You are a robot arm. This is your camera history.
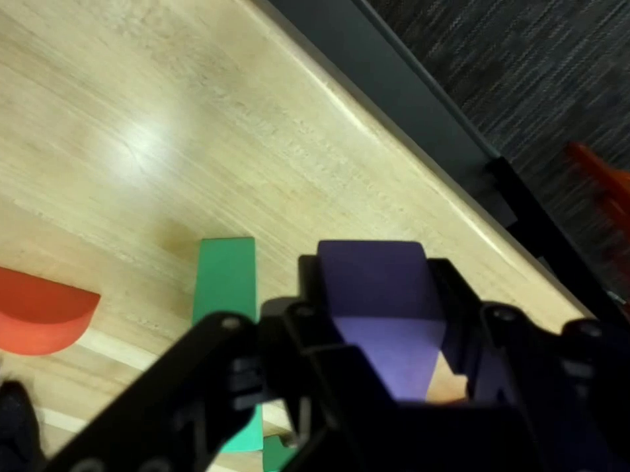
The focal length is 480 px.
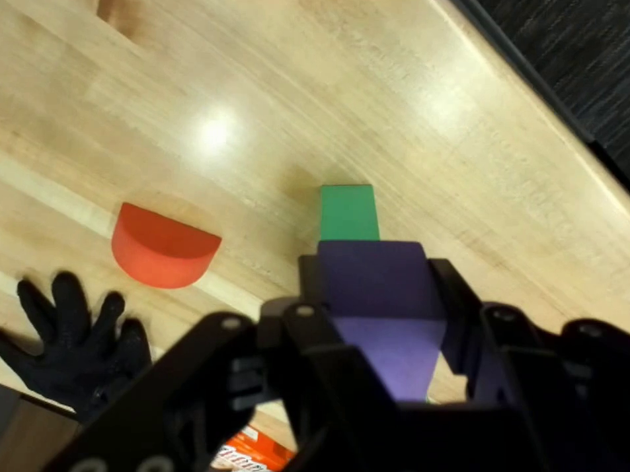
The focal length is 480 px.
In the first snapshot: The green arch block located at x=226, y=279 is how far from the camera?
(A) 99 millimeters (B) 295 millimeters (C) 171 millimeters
B
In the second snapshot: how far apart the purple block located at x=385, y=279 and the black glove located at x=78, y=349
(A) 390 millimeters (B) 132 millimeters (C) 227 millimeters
A
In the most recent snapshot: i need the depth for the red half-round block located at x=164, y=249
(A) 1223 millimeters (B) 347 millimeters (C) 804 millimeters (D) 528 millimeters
B
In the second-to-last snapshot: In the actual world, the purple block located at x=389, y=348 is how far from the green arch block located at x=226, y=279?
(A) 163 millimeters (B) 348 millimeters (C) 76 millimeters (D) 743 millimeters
A
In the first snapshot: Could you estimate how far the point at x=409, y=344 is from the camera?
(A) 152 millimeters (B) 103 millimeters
A
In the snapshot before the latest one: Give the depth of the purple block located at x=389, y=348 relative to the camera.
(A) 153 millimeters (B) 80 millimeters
A
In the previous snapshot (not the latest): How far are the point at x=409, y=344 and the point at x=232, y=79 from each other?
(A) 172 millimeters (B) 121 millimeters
A
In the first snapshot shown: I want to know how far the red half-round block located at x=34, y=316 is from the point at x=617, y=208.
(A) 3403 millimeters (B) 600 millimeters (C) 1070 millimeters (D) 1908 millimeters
D
